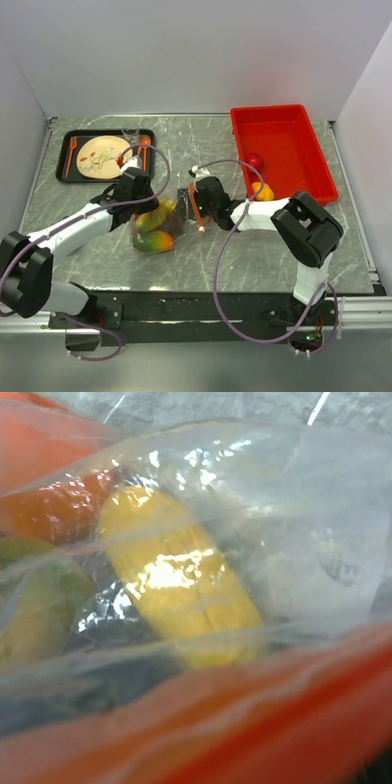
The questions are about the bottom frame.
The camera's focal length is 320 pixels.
camera to the point at 373,477 distance pls -> It's 14.0 cm away.
What's the distance from my viewpoint to the point at 291,546? -> It's about 15.3 cm away.
What depth does the camera see the point at 246,519 at? -> Its depth is about 15.9 cm.
What's the depth to the point at 114,413? -> The camera is 21.0 cm from the point at 114,413.
The point at 114,413 from the point at 255,452, distance? -> About 10.5 cm, straight-line.
How far does the camera sit from the point at 255,452? -> The camera is 16.4 cm from the point at 255,452.
How far is the point at 221,431 located from the point at 373,477? -> I get 8.1 cm.
From this vantage point, how far off is the point at 246,472? -> The depth is 16.4 cm.
